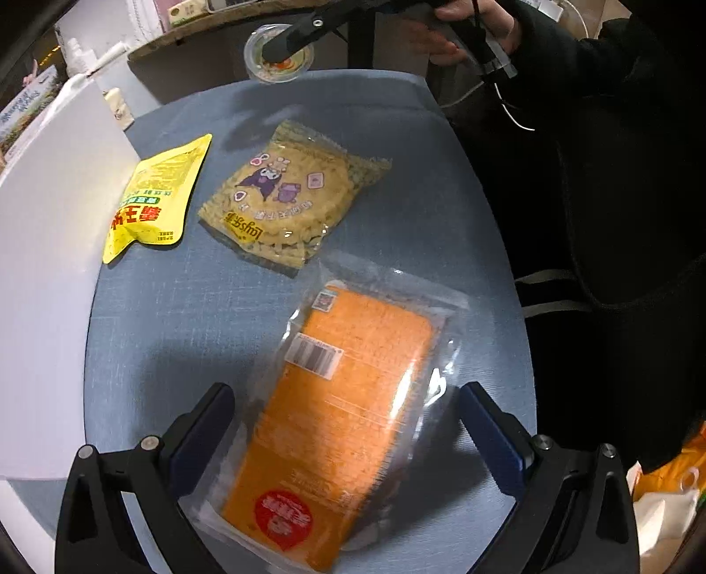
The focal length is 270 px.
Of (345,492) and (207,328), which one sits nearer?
(345,492)

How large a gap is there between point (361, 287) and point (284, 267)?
4.4 centimetres

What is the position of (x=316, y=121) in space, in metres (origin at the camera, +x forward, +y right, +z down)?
(0.201, -0.029, -0.166)

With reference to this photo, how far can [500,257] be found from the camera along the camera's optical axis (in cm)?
15.0

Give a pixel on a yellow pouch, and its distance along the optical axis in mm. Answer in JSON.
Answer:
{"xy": [155, 194], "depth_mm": 150}

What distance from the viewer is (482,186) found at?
18.6cm

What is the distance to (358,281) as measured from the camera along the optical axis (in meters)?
0.14

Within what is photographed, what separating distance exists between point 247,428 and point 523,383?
0.478 feet

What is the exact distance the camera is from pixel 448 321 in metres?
0.14

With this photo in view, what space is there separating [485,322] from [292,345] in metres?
0.10

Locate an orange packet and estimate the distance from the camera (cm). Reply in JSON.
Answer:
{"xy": [340, 424], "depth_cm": 10.2}

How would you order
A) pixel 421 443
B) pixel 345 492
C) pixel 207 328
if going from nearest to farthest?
pixel 345 492 < pixel 421 443 < pixel 207 328

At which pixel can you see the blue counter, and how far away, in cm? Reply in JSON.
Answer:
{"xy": [185, 309], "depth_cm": 13.7}

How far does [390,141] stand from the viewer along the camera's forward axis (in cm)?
18.9

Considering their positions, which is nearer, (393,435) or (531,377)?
(393,435)

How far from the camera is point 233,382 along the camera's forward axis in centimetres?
12.3

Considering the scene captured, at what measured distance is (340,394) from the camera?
0.11 meters

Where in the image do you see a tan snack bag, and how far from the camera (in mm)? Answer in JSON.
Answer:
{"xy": [287, 199], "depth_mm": 141}

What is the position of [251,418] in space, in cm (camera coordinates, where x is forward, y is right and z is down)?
(11.6, -4.6, 5.4)

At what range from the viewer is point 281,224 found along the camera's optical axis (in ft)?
0.45

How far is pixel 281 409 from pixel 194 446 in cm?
4.2
